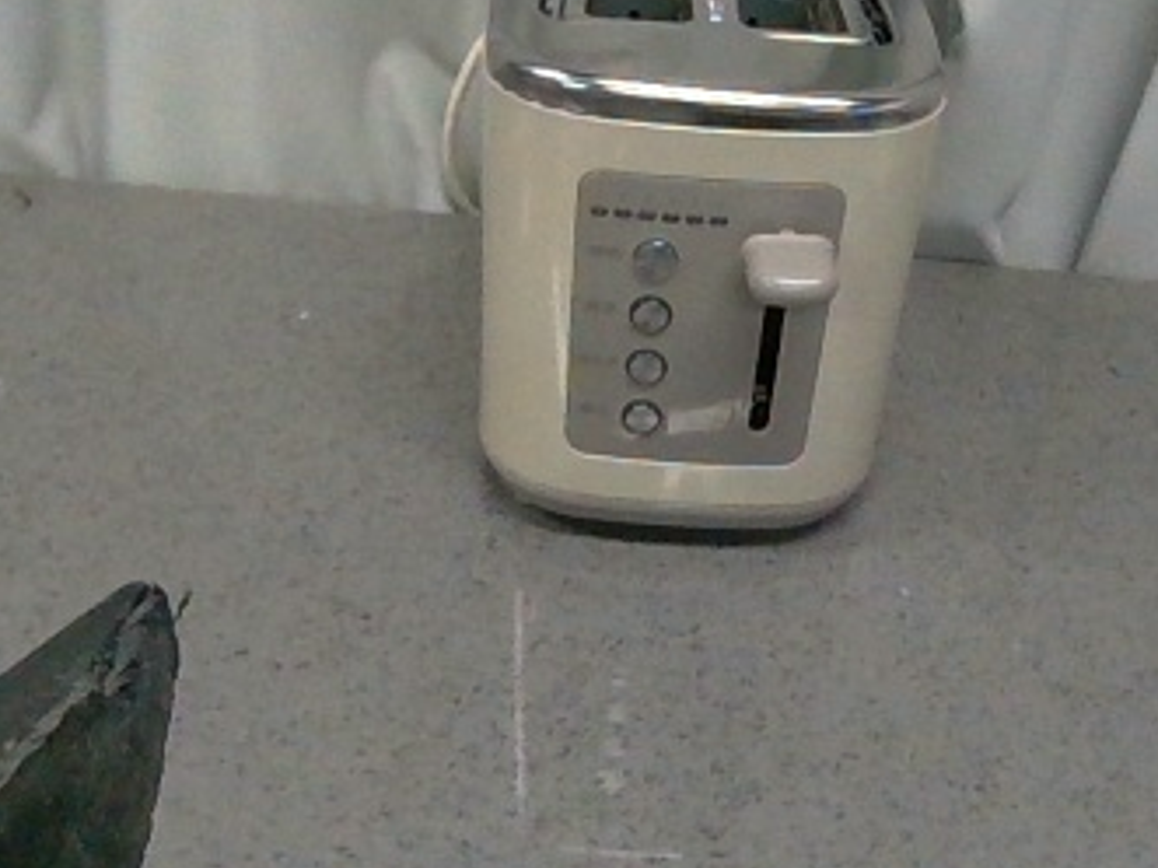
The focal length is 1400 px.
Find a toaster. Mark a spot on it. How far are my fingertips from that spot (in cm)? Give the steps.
Where the fingertips would meet: pixel (752, 631), depth ≈ 10.2 cm
Toaster: pixel (718, 92), depth ≈ 41.7 cm
Ahead = object depth - fingertip depth = 41.7 - 10.2 = 31.5 cm
Right of the fingertips ≈ 2.2 cm
Down from the fingertips ≈ -10.3 cm
Total distance = √(ahead² + right² + down²) = √(31.5² + 2.2² + (-10.3)²) = 33.2 cm
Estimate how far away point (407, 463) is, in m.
0.56
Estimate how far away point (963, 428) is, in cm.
60.1
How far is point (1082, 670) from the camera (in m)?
0.48
